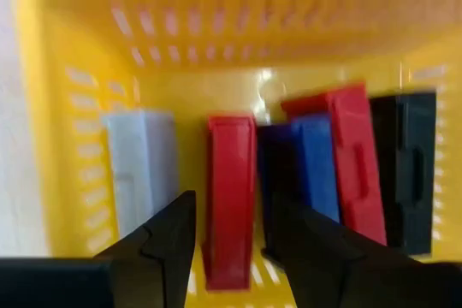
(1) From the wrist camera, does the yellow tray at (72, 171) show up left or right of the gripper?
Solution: left
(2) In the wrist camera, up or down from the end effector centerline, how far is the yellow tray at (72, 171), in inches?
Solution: up 1.0 inches
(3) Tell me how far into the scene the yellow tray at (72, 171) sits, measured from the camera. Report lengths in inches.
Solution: 3.1 inches
